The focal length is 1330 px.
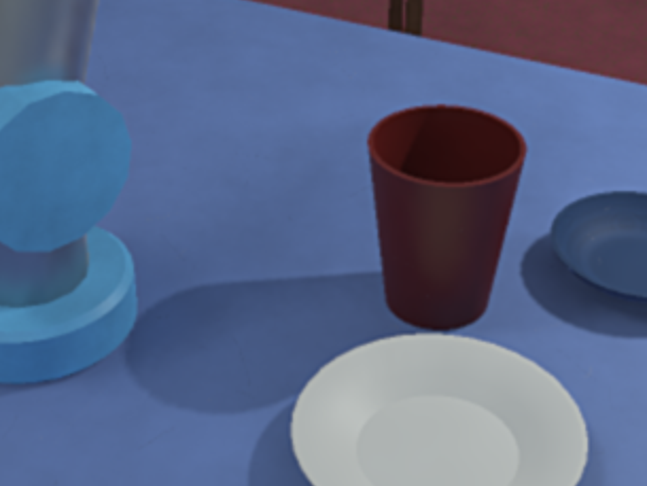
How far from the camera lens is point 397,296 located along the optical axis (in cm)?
74.1

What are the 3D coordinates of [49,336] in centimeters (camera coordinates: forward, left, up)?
(68.8, 14.1, -4.8)

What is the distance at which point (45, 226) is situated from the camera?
2.170ft

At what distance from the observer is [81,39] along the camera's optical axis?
64.4 cm

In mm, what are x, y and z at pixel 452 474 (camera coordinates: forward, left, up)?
(648, -63, -112)

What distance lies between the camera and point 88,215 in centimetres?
67.7

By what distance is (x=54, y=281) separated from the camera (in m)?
0.701

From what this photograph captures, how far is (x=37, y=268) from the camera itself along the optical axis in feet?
2.267

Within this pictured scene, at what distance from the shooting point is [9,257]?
0.683 metres

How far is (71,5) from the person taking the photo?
629 millimetres
